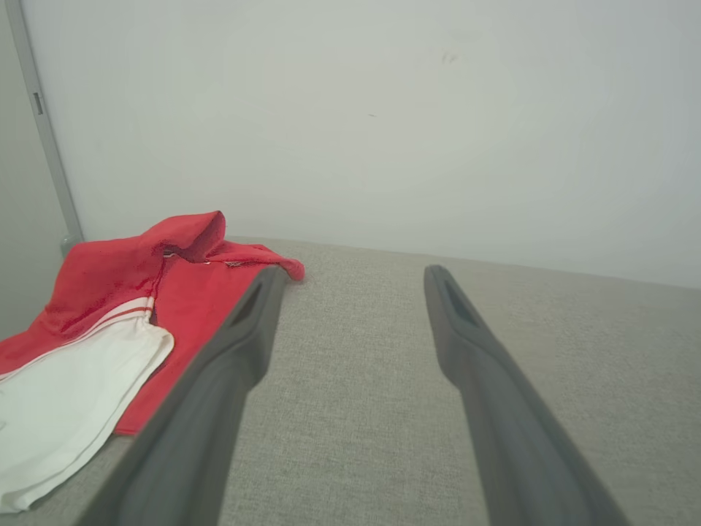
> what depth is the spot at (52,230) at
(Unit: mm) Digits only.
716
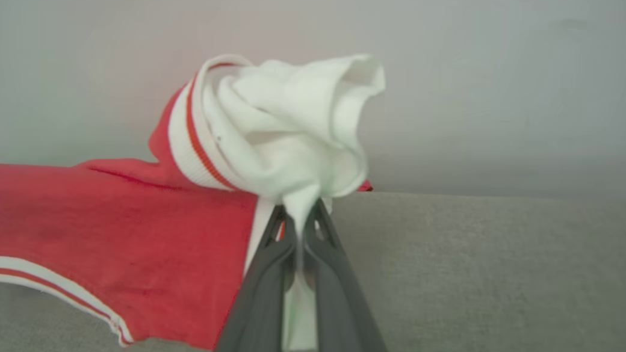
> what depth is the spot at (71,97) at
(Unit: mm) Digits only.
346
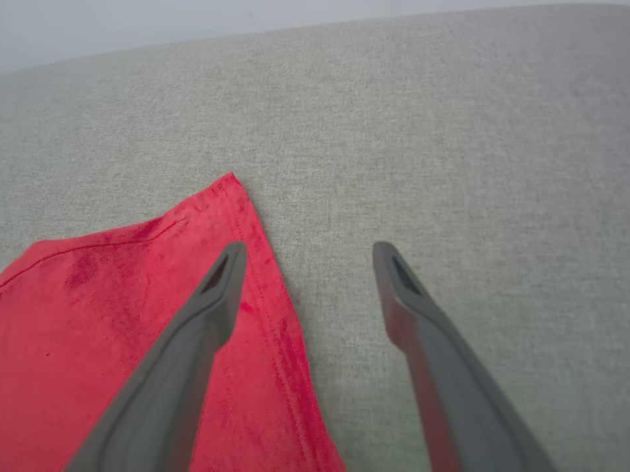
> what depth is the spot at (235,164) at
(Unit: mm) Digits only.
213
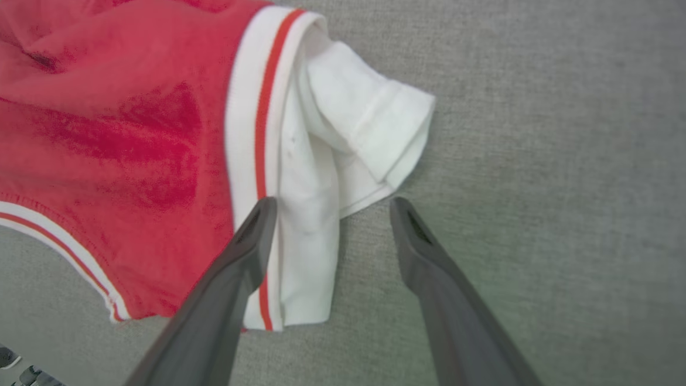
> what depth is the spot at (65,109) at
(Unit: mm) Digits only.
131
